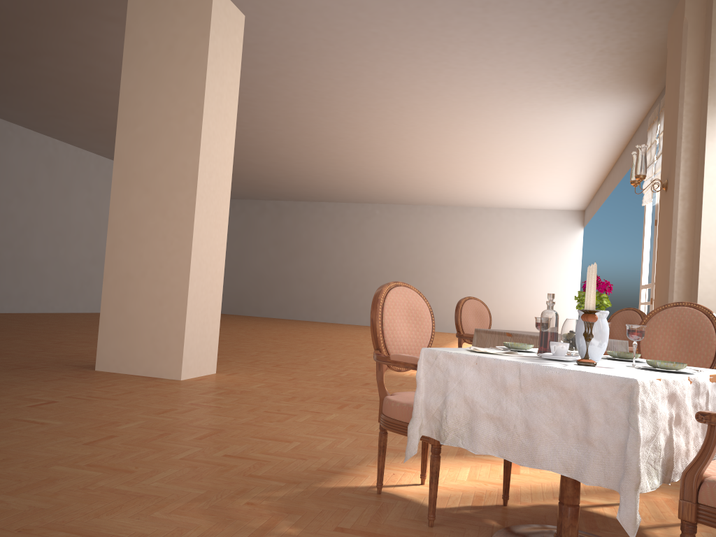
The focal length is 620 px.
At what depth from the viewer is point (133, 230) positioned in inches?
225

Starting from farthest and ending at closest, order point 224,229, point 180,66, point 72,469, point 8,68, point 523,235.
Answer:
point 523,235 > point 8,68 > point 224,229 > point 180,66 > point 72,469

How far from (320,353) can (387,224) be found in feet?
37.7

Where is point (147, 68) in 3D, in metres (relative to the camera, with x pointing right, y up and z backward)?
(-1.97, 1.94, -5.78)

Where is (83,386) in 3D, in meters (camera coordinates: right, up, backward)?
(-2.15, -0.86, -4.85)

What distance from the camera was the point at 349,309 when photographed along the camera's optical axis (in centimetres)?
2033

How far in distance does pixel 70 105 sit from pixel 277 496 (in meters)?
10.9

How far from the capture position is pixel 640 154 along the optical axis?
16.5 feet

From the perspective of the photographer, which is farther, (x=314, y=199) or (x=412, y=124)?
(x=314, y=199)

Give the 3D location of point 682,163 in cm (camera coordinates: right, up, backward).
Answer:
(251, 87, -479)

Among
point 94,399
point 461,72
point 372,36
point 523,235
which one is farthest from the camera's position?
point 523,235

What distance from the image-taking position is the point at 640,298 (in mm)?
8614

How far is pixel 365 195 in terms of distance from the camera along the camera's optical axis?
18.8m

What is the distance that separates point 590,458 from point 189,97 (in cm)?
498

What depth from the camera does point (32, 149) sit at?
1361cm

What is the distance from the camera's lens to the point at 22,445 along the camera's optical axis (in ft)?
9.95

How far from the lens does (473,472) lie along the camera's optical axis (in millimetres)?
3150

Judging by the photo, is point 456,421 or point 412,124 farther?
point 412,124

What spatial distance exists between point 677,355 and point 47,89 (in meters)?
10.9

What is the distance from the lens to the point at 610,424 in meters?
1.68

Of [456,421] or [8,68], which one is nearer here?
[456,421]

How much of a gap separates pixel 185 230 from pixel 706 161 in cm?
427

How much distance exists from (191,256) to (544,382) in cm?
429
